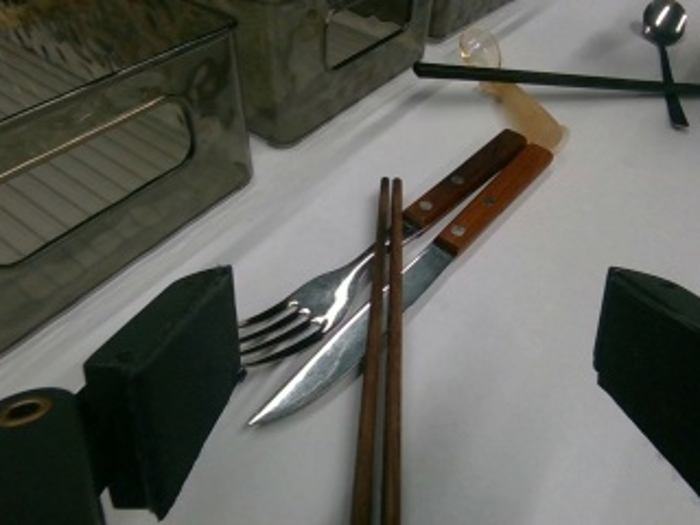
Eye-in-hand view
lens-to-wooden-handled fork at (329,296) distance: 0.19 m
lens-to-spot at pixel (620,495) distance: 0.15 m
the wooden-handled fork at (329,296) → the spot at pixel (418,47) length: 0.21 m
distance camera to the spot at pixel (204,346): 0.08 m
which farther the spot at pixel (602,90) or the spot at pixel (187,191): the spot at pixel (602,90)
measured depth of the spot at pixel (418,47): 0.32 m
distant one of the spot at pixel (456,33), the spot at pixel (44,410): the spot at pixel (456,33)
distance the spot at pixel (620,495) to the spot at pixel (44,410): 0.16 m
